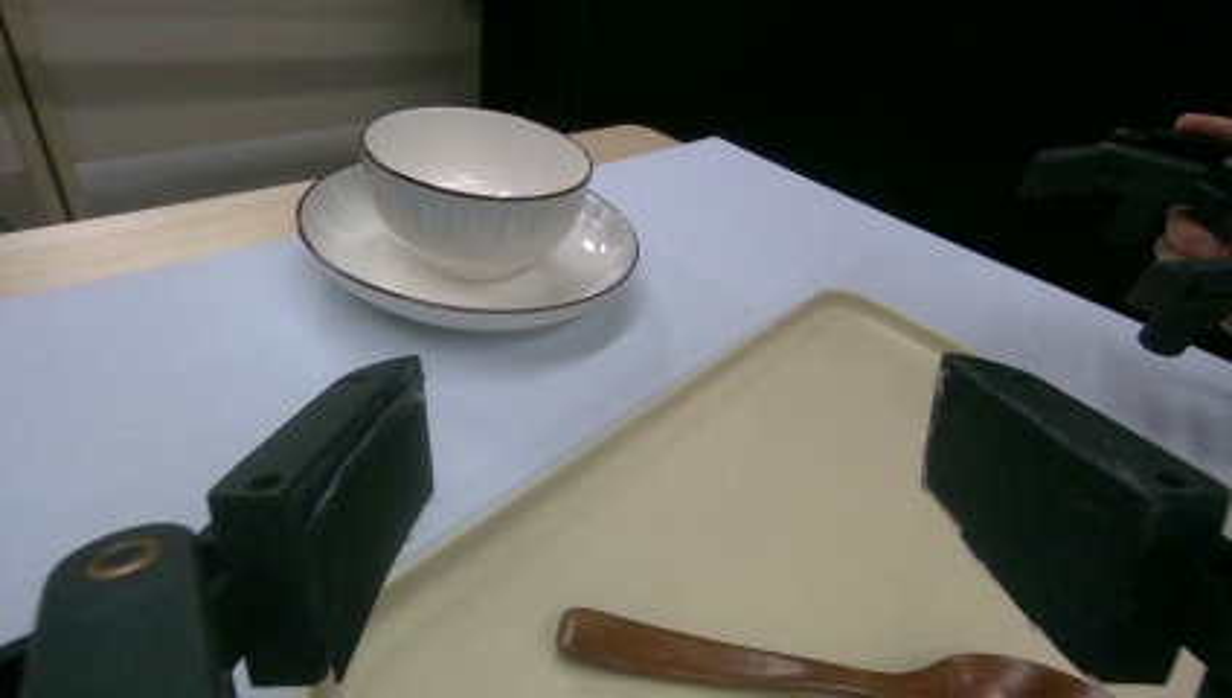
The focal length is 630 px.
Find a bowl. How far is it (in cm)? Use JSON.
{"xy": [477, 175], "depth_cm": 36.8}
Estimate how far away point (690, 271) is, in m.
0.42
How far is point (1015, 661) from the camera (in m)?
0.20
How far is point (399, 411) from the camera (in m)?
0.09
